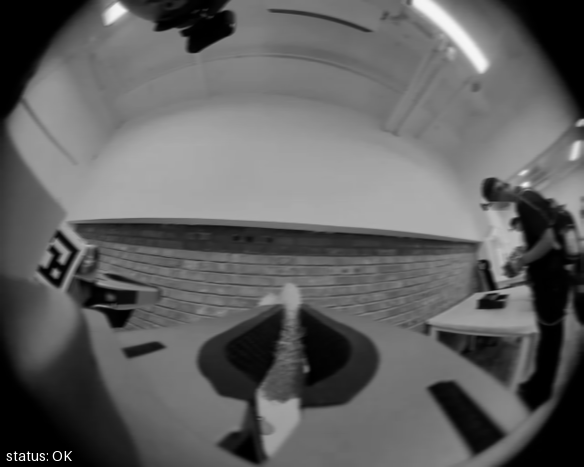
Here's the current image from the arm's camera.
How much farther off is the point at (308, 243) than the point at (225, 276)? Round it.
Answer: 0.13 m
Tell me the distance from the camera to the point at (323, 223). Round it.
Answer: 0.71 m
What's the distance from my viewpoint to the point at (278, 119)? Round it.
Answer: 0.99 m
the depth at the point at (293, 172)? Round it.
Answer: 0.79 m
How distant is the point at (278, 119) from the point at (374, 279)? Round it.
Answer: 1.46 m
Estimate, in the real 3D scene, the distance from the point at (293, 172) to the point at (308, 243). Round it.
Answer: 0.44 m
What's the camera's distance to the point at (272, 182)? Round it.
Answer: 0.75 m
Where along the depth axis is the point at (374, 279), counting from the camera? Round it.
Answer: 0.79 m
